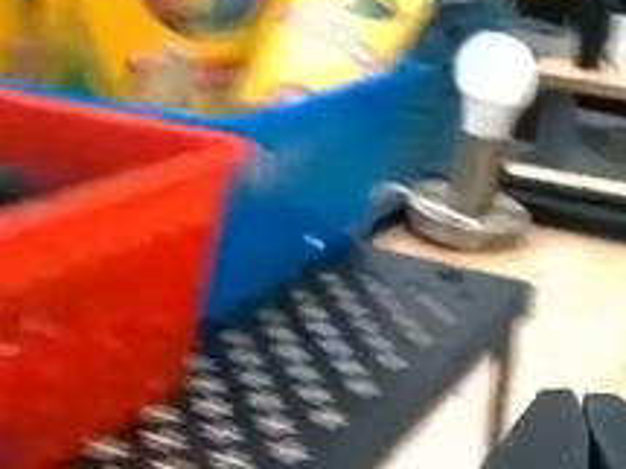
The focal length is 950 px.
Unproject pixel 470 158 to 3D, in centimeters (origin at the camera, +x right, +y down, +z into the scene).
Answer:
(12.2, -5.8, 72.1)

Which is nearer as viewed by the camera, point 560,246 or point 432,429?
point 432,429

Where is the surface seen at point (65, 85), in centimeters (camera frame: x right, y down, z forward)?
(-6.2, -3.8, 26.1)

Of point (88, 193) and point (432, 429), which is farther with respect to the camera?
point (432, 429)

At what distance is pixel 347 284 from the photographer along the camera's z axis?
0.917 feet

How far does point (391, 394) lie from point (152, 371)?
54mm

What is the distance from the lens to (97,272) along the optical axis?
0.557 ft

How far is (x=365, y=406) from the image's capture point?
213 millimetres

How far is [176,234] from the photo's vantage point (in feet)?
0.61

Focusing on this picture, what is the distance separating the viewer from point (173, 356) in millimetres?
206

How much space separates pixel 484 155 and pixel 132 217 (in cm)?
57.2

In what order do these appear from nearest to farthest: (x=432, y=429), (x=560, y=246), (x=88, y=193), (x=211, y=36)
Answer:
(x=88, y=193) → (x=211, y=36) → (x=432, y=429) → (x=560, y=246)

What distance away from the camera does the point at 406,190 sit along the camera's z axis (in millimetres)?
772

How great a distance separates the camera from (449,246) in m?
0.72

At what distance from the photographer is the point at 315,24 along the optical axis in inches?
11.33

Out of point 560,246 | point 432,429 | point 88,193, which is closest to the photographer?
point 88,193

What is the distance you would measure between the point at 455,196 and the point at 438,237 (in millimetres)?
37

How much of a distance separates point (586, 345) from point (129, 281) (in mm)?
429

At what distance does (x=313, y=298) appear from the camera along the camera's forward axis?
0.27 meters

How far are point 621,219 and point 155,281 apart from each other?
0.63 meters

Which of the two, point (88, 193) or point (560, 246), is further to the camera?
point (560, 246)

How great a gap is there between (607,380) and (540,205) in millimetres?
287

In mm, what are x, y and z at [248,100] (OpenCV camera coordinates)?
(-17, -39, 284)
